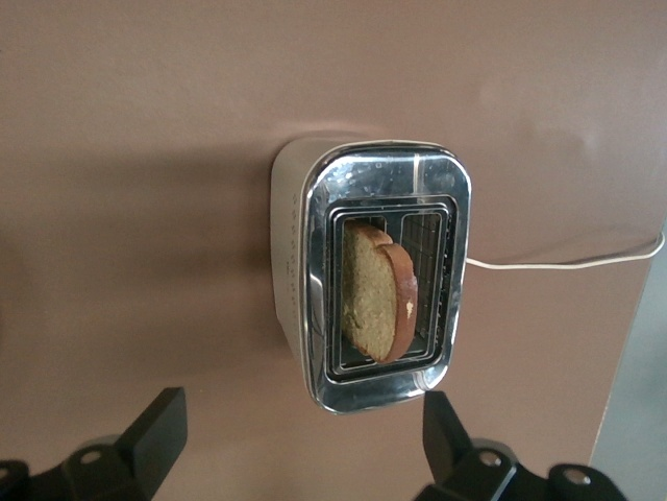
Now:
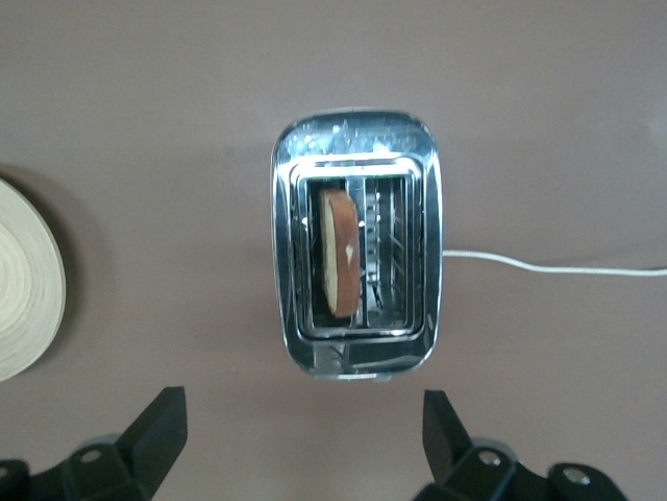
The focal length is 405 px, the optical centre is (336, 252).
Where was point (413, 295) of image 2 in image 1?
[432, 324]
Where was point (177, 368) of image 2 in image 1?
[137, 401]
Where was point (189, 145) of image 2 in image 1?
[145, 145]
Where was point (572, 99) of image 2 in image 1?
[533, 113]
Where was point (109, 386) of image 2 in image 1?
[46, 434]
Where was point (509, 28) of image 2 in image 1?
[489, 39]
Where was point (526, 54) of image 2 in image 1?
[501, 67]
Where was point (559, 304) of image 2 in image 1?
[506, 296]
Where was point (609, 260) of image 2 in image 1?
[545, 256]
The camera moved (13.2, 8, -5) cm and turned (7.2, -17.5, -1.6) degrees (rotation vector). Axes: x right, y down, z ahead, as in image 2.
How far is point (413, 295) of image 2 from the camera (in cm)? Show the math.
Match in image 1: (432, 324)
Lens distortion: small
Without the rotation = (432, 324) rotated by (-7.2, 17.5, 1.6) degrees = (581, 397)
Parallax in x = 581 - 413 = 168 px
Pixels from centre = 581 - 336 = 245 px
Depth = (focal length * move right - pixels from centre * move ahead) / parallax = (405 * 13.2 - 245 * (-5)) / 168 = (5346 - (-1225)) / 168 = 6571 / 168 = 39.1 cm
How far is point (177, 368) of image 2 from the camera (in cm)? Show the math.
Match in image 1: (137, 401)
Lens distortion: small
Without the rotation = (137, 401) rotated by (-7.2, 17.5, 1.6) degrees = (264, 440)
Parallax in x = 264 - 177 = 87 px
Pixels from centre = 264 - 336 = -72 px
Depth = (focal length * move right - pixels from centre * move ahead) / parallax = (405 * 13.2 - (-72) * (-5)) / 87 = (5346 - 360) / 87 = 4986 / 87 = 57.3 cm
